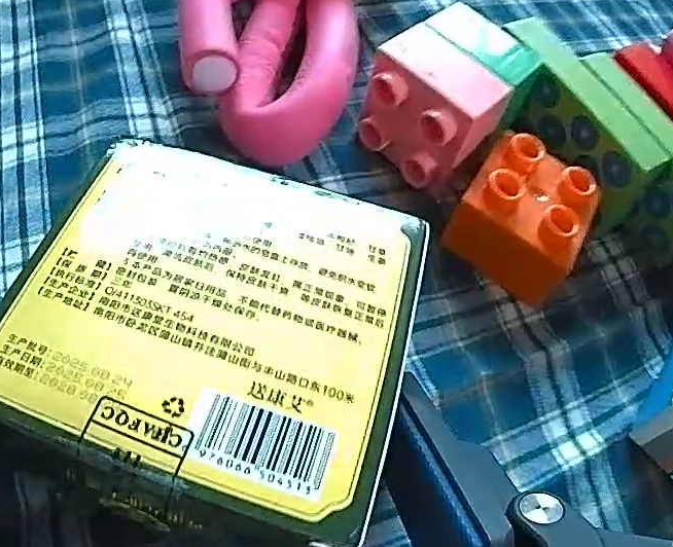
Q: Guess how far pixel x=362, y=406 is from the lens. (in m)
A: 0.094 m.
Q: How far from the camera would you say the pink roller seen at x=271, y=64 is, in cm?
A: 16.2 cm.
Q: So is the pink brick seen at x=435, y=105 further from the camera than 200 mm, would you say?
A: No.
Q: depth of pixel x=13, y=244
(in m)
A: 0.136 m.
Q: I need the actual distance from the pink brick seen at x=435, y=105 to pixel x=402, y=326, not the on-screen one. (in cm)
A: 6.6 cm.
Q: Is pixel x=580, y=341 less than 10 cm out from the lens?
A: No.
